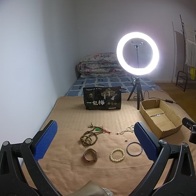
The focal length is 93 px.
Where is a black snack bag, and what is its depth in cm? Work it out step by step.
Position in the image: (102, 98)
Endpoints: (83, 98), (121, 98)
Apparent size = 121 − 83 = 38 px
Real size ≈ 23.7 cm
Depth = focal length × real size ÷ apparent size = 93 × 23.7 ÷ 38 = 58.0 cm
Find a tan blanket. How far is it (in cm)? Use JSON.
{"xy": [67, 117], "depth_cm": 54.6}
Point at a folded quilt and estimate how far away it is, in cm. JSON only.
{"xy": [100, 64], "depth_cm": 125.1}
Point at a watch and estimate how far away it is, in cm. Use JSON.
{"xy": [90, 155], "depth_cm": 31.5}
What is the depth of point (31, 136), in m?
0.385
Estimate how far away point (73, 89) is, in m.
1.010
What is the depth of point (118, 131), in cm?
41.5
